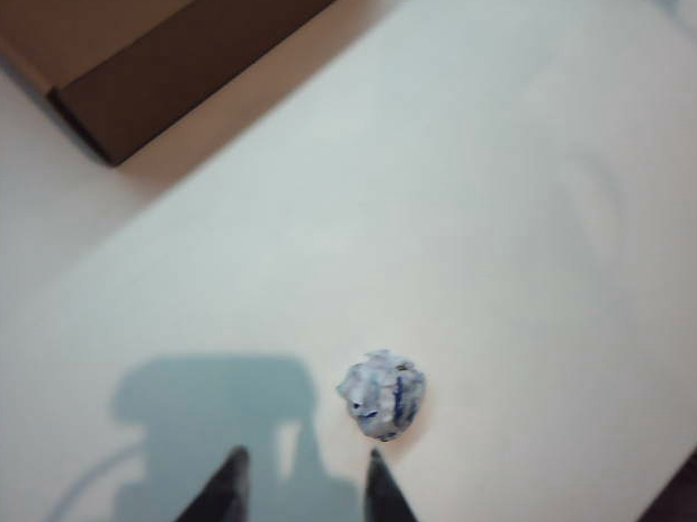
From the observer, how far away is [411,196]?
0.28 metres

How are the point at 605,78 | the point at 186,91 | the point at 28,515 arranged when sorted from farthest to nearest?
the point at 605,78 > the point at 186,91 > the point at 28,515

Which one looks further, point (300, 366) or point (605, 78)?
point (605, 78)

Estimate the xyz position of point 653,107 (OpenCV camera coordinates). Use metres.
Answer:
(0.181, -0.091, 0.302)

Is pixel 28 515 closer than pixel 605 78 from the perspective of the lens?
Yes

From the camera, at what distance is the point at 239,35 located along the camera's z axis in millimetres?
261

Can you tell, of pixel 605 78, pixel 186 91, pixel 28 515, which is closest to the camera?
pixel 28 515

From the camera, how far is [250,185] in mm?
275

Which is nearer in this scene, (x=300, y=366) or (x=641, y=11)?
(x=300, y=366)

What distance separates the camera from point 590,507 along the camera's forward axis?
9.03 inches

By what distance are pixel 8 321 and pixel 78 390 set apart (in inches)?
1.95

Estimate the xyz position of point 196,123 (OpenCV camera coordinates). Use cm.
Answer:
(-8.4, -7.6, 28.5)

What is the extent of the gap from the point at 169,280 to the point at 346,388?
103mm

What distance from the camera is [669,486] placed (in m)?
0.23

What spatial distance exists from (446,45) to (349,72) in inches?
2.47

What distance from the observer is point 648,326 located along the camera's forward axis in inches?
10.13

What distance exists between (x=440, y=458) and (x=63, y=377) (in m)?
0.18

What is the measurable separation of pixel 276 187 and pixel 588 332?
177 millimetres

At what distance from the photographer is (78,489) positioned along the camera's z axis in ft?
0.74

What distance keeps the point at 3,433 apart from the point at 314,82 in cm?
23.5

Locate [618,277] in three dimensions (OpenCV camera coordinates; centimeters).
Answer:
(14.1, 0.9, 26.6)

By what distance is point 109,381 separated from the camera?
241 mm

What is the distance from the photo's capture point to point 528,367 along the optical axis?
249 millimetres
